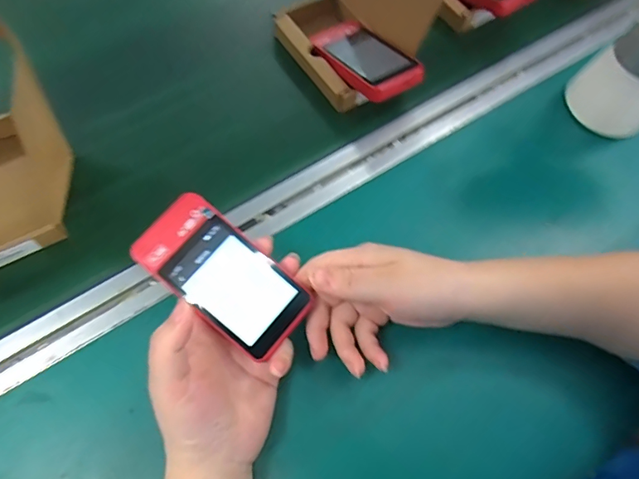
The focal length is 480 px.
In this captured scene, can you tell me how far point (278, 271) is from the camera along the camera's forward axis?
0.339m

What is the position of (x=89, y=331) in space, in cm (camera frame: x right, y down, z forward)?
(-18.6, 7.4, 38.5)

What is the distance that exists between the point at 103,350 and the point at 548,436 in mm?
354

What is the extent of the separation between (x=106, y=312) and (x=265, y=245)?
0.494 feet

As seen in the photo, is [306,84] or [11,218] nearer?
[11,218]

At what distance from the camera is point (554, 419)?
0.377 m

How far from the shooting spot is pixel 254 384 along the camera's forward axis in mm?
340

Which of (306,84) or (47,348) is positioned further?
(306,84)

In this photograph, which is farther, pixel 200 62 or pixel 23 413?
pixel 200 62

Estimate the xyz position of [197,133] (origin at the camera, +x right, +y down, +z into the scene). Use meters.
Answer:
(-0.136, -0.119, 0.533)

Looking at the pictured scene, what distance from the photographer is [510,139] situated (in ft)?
1.590

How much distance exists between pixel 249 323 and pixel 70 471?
16.9 cm

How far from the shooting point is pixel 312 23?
560 millimetres

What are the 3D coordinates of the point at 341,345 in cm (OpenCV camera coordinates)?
(1.6, 7.7, 35.0)

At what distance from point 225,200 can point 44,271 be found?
178mm

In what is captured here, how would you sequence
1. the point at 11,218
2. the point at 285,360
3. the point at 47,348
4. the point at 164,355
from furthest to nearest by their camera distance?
the point at 11,218 → the point at 47,348 → the point at 285,360 → the point at 164,355

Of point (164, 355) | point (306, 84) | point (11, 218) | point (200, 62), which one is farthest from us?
point (200, 62)

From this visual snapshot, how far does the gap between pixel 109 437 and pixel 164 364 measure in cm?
12.0

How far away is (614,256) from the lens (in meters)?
0.362

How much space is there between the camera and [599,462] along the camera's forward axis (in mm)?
365

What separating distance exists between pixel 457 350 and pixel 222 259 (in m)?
0.205

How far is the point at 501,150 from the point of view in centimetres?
48.5

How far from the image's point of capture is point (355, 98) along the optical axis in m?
0.503
